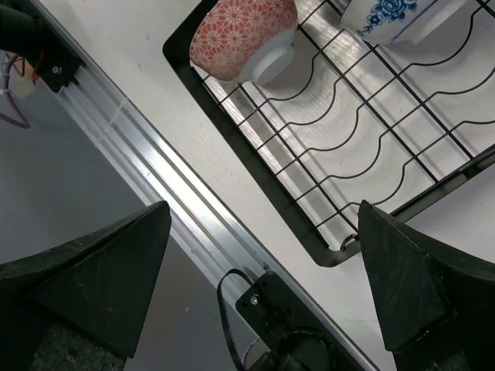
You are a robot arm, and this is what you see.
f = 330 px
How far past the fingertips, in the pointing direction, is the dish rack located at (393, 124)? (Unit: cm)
About 16.1cm.

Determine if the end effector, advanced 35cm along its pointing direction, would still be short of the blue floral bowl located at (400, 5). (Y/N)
N

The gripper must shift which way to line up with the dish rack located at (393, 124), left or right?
Right, that's it.

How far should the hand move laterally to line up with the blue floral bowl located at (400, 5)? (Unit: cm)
It's 9.4cm to the right.

